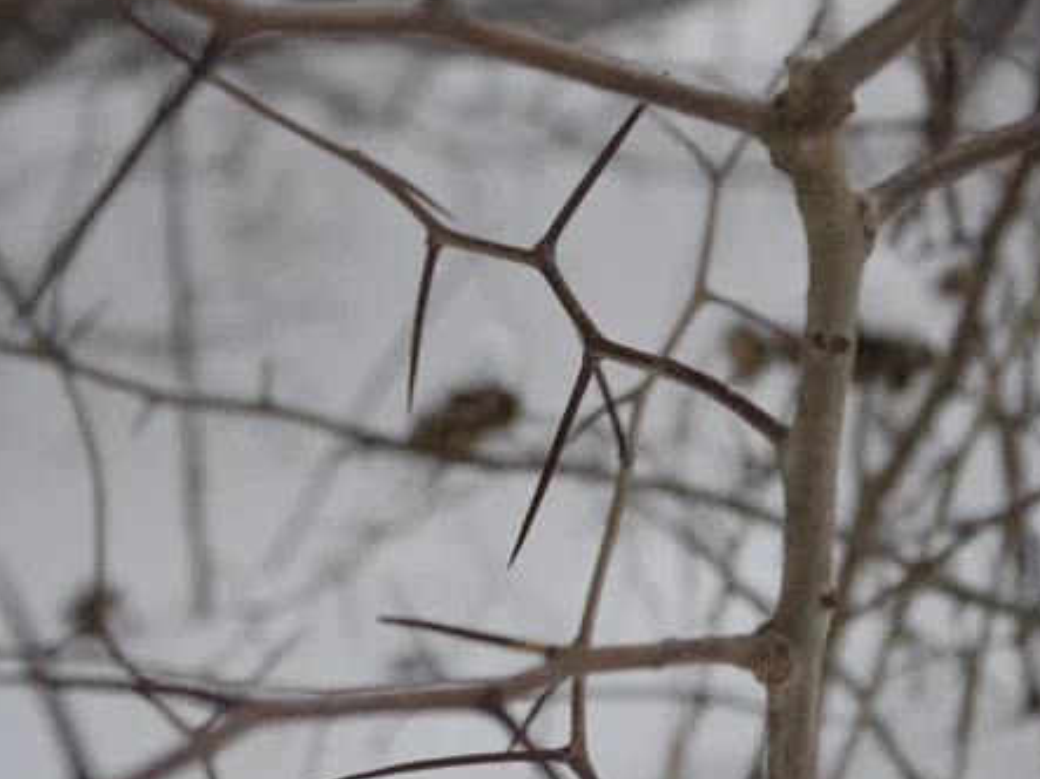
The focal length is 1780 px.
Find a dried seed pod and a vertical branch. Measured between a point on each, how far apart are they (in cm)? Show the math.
Dried seed pod: pixel (466, 421), depth ≈ 46.7 cm
Vertical branch: pixel (186, 374), depth ≈ 85.9 cm
Difference across the image ≈ 14.3 cm
Depth difference = 85.9 − 46.7 = 39.2 cm
Total distance = √(difference across the image² + depth difference²) = √(14.3² + 39.2²) = 41.7 cm
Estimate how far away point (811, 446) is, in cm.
25.6
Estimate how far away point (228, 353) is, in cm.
106.0
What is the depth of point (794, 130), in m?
0.253
